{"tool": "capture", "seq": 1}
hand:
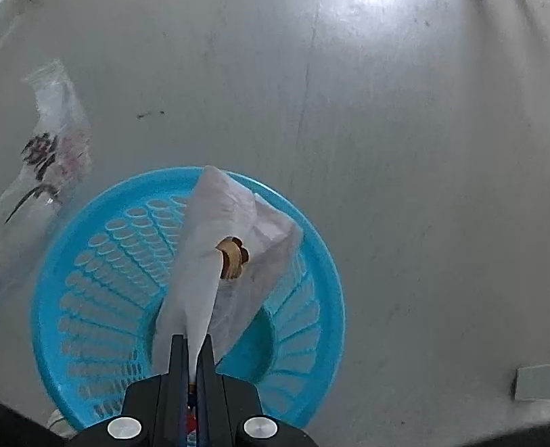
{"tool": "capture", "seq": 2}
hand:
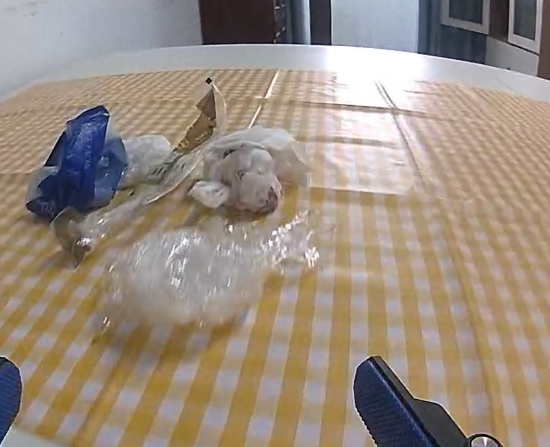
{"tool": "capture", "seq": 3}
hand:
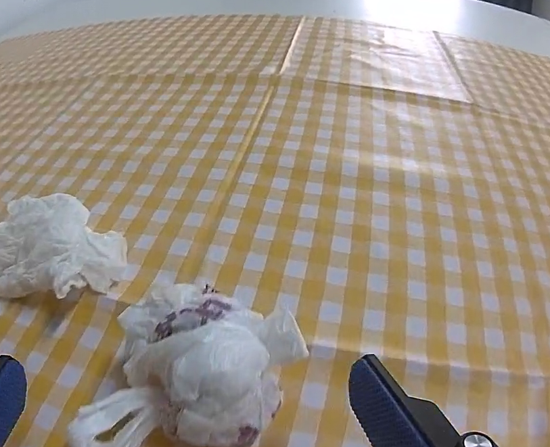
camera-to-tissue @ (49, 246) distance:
181 millimeters
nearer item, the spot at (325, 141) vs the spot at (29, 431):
The spot at (29, 431)
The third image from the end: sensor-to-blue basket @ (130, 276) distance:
454 millimeters
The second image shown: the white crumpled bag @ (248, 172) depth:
293 millimeters
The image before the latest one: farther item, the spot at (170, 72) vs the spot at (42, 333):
The spot at (170, 72)
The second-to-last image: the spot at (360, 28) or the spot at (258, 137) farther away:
The spot at (360, 28)
